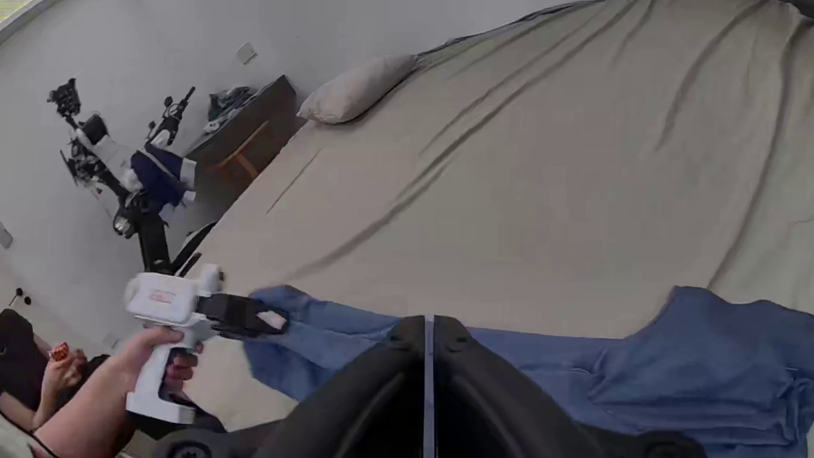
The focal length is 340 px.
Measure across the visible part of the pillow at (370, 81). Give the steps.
Real size ≈ 49.2 cm
Opposite edges: (310, 119), (414, 55)
Size in the image = √((414 − 310)² + (119 − 55)²) = 122 px
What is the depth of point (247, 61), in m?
1.85
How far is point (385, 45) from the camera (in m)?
1.51
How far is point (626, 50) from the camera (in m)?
0.68
